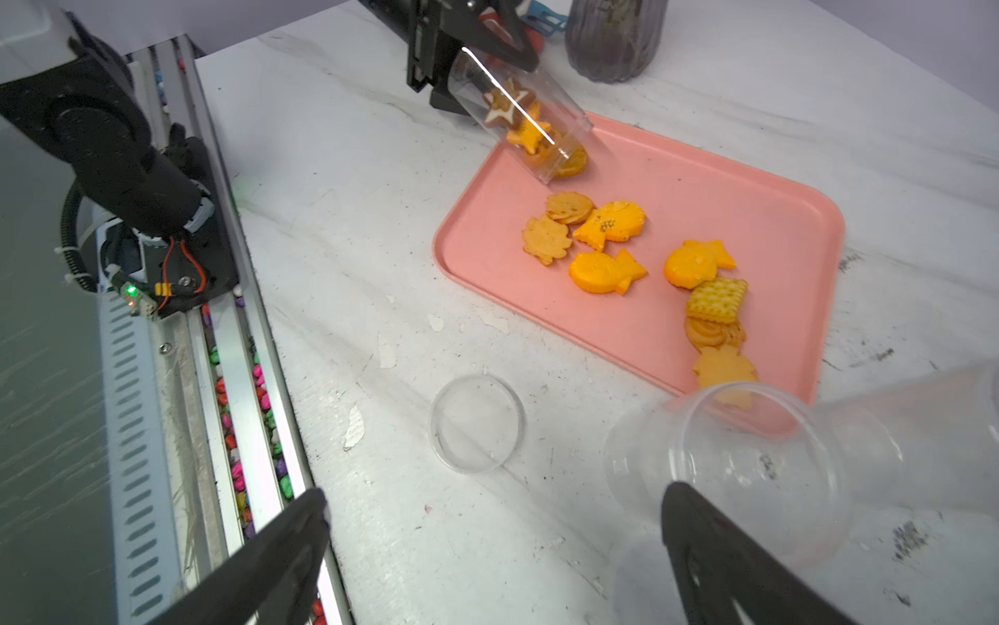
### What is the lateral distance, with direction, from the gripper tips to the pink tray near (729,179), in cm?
For the fingers to line up with the pink tray near (729,179), the hand should shift 22.1 centimeters to the right.

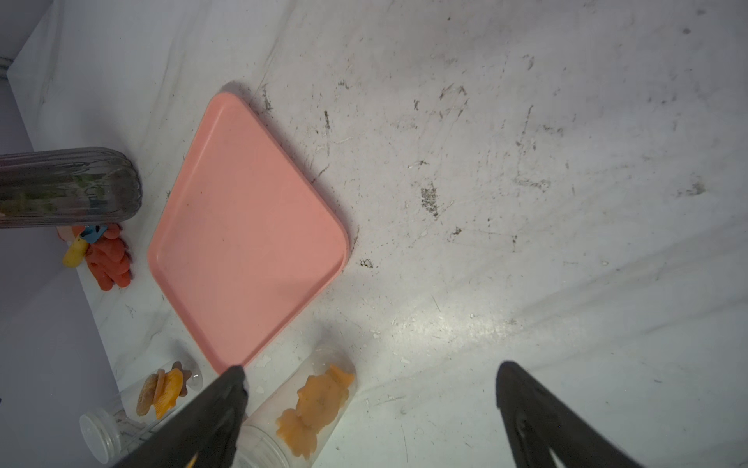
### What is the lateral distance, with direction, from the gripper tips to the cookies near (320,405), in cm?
For the fingers to line up with the cookies near (320,405), the hand should shift 4.8 centimeters to the left.

